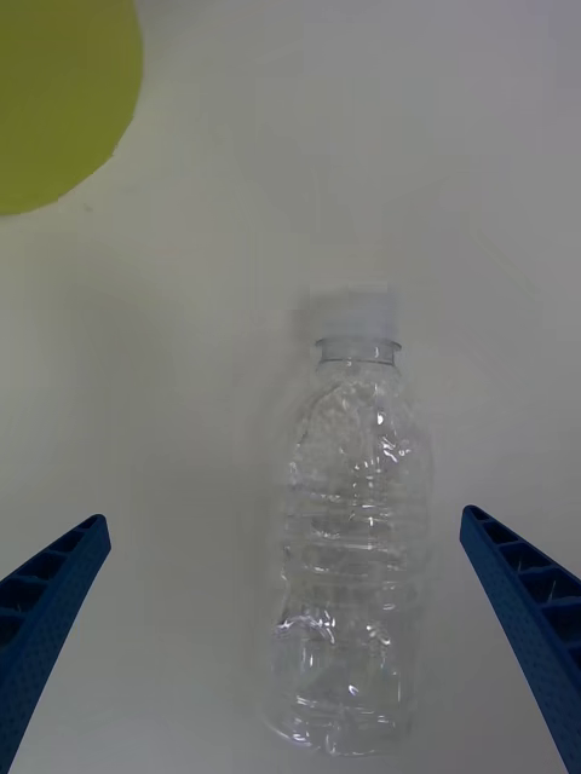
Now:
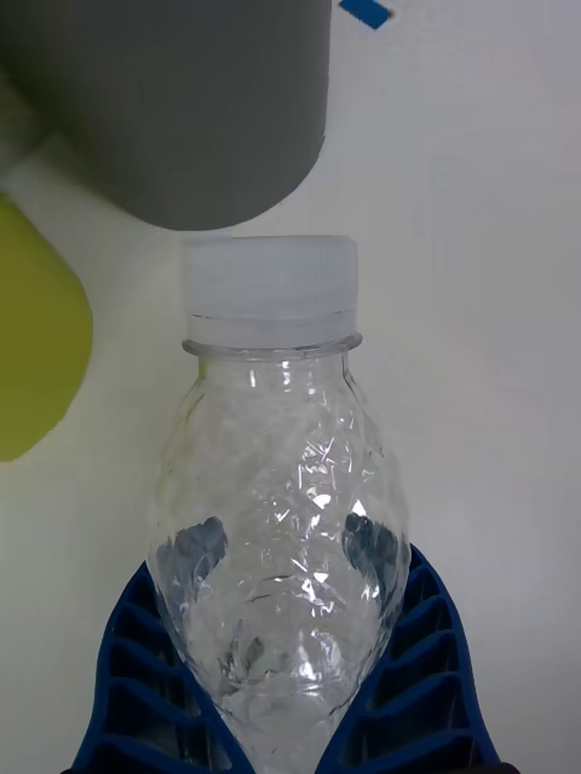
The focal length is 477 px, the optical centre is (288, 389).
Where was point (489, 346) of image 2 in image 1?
out of view
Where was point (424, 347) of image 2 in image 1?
[546, 110]
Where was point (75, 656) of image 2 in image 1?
[139, 422]
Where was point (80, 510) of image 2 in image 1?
[137, 269]
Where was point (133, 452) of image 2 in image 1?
[201, 207]
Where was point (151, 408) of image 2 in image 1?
[223, 157]
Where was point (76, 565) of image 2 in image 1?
[136, 328]
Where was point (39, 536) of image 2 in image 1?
[88, 295]
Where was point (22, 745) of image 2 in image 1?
[84, 507]
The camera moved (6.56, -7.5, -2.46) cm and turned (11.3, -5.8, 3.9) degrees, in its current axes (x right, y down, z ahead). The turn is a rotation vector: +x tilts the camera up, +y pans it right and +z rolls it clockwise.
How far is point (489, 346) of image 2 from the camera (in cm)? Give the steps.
Match in image 1: out of view, so can't triangulate
Depth ≈ 25.6 cm
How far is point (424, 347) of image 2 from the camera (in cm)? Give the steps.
Match in image 1: (546, 110)
Lens distortion: small
Corrected for the turn = (546, 110) rotated by (-11.3, 5.8, -3.9) degrees = (568, 196)
Disparity in y = 196 − 347 = -151 px
Pixels from centre = 196 − 389 = -193 px
Depth = (focal length × move down − pixels from centre × move ahead) ÷ disparity = (477 × (-7.5) − (-193) × (-2.46)) ÷ (-151) = (-3577.5 − 474.78) ÷ (-151) = -4052.28 ÷ (-151) = 26.8 cm
